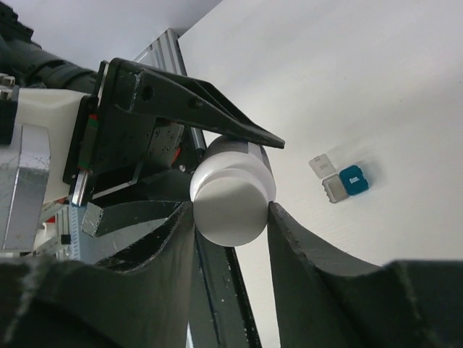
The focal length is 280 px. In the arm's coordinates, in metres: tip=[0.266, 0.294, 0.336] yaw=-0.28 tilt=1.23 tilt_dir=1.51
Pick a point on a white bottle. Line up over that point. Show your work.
White bottle: pixel (232, 188)
Going straight down, the gripper lands at: (232, 207)
Gap right in the picture ~ 0.007 m
Gap up in the picture ~ 0.007 m
Picture right, in the arm's axes = (cos(yaw), sin(yaw)) = (cos(-0.28), sin(-0.28)) = (0.961, -0.276)
Picture up, in the arm's axes = (-sin(yaw), cos(yaw)) = (0.276, 0.961)
Move = gap right * picture right + gap up * picture up = 0.007 * (0.961, -0.276) + 0.007 * (0.276, 0.961) = (0.009, 0.005) m
Goal = tip + move = (0.266, 0.294) + (0.009, 0.005) = (0.275, 0.299) m
Distance to move = sqrt(0.009**2 + 0.005**2) = 0.010 m
Lined up to begin with (within 0.02 m)? 0.010 < 0.02, so yes
